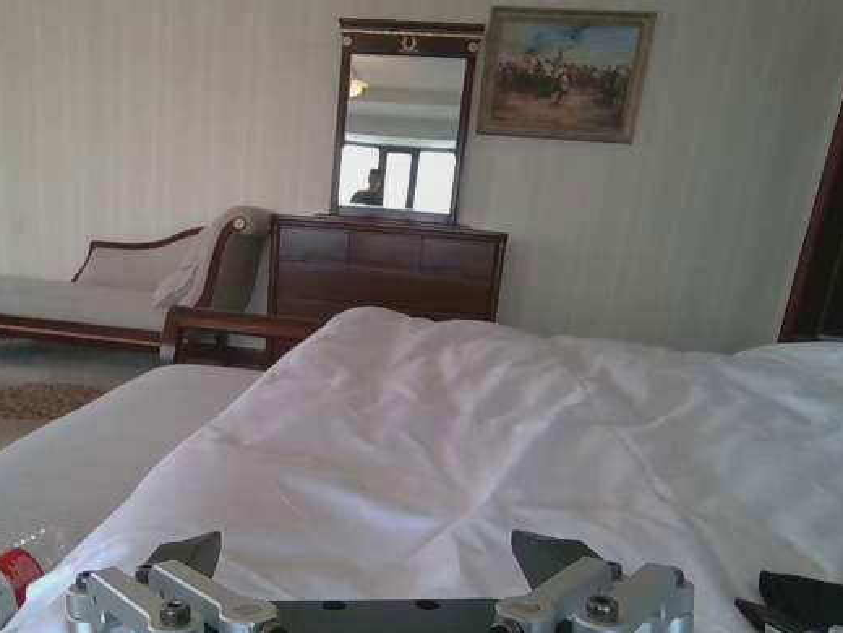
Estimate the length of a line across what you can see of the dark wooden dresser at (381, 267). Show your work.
Actual size ≈ 113.2 cm
Edges: (271, 267), (501, 269)
Apparent size = sqrt((501 - 271)^2 + (269 - 267)^2) = 230 px
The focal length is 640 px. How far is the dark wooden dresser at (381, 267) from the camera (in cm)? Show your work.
Depth = focal length * actual size / apparent size = 640 * 113.2 / 230 = 315.0 cm
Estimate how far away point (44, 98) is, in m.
3.621
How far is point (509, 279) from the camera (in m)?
3.549
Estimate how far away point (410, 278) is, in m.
3.143
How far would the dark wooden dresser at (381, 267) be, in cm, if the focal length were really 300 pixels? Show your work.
Depth = focal length * actual size / apparent size = 300 * 113.2 / 230 = 147.7 cm
